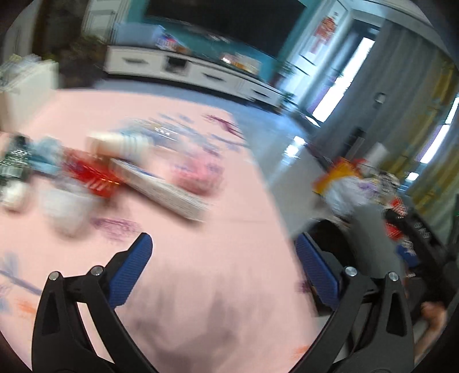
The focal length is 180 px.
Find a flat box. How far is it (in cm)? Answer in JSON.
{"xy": [161, 186], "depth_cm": 21.4}
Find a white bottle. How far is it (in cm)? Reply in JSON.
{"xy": [123, 143], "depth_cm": 21.3}
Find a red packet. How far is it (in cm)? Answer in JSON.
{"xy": [92, 175], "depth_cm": 16.8}
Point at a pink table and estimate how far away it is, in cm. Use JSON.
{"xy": [201, 287], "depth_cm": 19.0}
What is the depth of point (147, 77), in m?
1.45
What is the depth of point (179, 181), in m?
0.25
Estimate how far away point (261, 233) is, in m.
0.28
